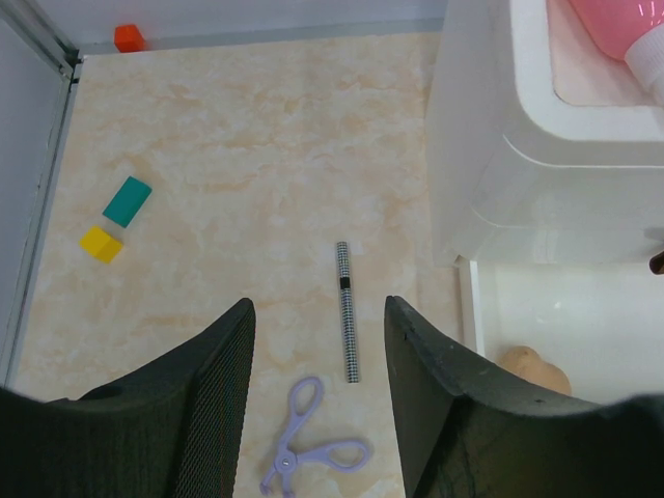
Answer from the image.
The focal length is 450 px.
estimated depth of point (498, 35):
0.205 m
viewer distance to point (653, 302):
0.388 m
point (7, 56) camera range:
0.493 m
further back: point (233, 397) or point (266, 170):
point (266, 170)
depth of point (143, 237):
0.456 m
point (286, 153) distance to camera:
0.473 m
